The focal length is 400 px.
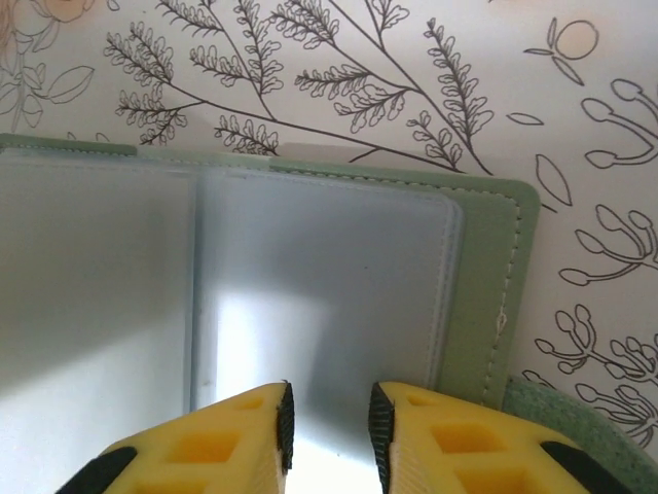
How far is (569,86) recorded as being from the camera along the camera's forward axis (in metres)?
0.075

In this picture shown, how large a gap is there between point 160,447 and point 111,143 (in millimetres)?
90

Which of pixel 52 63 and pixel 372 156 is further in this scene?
pixel 52 63

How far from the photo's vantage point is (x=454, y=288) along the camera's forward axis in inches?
3.27

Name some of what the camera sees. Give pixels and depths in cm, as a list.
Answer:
- table (339,62): 9.0 cm

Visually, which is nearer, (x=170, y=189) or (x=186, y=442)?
(x=186, y=442)

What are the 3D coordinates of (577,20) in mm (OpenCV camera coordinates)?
(45, -42, 73)

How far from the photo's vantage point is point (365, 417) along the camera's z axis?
0.309 feet

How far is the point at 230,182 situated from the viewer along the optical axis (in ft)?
0.313

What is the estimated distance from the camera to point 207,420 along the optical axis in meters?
0.071

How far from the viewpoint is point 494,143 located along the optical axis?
8.1 cm

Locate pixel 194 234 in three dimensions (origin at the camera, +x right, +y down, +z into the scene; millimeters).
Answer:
(-34, -3, 100)

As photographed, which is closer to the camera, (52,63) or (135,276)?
(135,276)

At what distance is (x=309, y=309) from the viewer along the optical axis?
0.306 ft

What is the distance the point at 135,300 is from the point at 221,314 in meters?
0.021

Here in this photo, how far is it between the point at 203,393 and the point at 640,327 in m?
0.102

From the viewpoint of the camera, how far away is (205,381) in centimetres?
10.7

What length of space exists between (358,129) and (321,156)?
11mm
